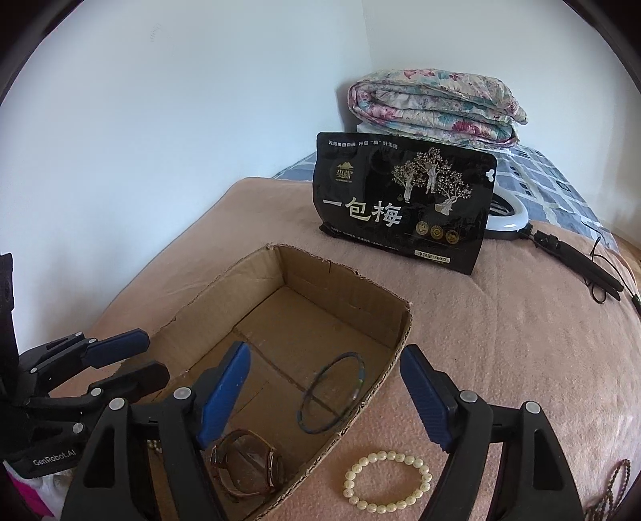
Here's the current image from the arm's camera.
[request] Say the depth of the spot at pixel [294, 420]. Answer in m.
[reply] about 0.180 meters
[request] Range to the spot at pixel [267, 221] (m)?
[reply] about 0.424 meters
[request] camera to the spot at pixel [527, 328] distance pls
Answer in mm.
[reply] about 201 millimeters
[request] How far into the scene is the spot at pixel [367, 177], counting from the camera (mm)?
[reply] about 290 millimeters
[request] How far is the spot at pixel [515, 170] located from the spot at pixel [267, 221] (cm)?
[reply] about 80.0 centimeters
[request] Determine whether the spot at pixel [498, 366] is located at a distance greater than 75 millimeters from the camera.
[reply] yes
